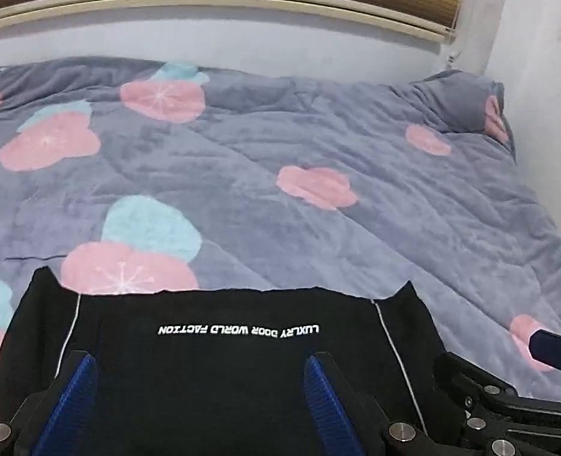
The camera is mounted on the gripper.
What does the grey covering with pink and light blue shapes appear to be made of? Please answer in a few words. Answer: Soft, plush fabric
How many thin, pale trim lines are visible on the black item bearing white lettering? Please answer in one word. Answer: Two
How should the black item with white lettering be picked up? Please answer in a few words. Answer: Pinch a fold and lift gently
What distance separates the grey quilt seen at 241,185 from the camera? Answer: 68.3 centimetres
